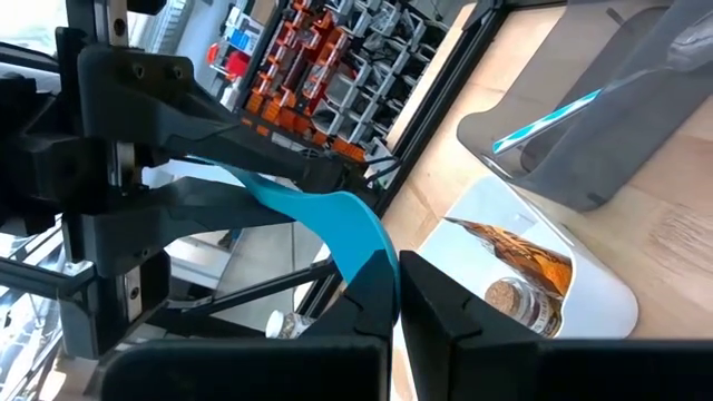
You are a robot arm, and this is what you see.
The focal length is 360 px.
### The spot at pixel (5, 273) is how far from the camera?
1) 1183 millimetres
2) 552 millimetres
2

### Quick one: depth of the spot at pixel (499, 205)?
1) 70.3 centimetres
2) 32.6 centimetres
2

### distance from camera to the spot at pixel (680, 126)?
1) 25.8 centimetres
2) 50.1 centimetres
1

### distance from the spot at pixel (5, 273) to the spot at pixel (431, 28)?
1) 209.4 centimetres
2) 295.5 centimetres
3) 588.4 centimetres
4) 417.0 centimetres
1

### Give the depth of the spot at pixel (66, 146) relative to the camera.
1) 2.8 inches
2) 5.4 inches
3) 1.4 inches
2

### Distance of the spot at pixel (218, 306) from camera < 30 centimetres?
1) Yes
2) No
2

